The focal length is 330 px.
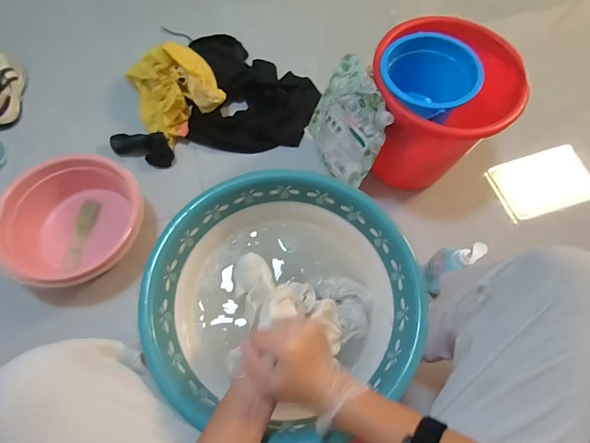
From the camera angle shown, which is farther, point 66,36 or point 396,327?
point 66,36

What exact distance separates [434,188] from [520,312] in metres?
0.670

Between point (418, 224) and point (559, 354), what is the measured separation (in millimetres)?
594

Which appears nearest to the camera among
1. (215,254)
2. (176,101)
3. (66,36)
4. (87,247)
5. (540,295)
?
(540,295)

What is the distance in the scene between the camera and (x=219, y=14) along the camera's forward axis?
6.025 feet

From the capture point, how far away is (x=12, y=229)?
74.3cm

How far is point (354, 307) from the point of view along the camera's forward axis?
1.719 feet

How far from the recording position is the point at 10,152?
5.824ft

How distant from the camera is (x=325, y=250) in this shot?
0.598 meters

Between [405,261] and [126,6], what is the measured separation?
207.0 cm

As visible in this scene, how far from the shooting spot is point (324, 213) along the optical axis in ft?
1.992

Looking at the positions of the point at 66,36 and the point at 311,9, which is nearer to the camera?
the point at 66,36

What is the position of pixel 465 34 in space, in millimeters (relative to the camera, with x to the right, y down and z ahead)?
(378, -412, 765)

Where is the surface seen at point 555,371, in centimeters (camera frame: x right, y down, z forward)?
(28.7, 16.6, 36.2)

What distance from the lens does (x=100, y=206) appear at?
85.7cm

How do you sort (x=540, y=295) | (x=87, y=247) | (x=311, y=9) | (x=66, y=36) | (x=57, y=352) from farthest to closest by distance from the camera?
(x=311, y=9)
(x=66, y=36)
(x=87, y=247)
(x=540, y=295)
(x=57, y=352)

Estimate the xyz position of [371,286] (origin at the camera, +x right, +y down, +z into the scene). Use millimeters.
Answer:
(125, 108, 546)

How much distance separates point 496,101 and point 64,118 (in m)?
2.088

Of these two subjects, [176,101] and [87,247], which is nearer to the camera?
[87,247]

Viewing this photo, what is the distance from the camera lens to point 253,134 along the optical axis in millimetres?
988

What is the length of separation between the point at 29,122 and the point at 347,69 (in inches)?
72.09

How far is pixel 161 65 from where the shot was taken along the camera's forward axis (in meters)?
0.962

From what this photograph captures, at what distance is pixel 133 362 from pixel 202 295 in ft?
0.445
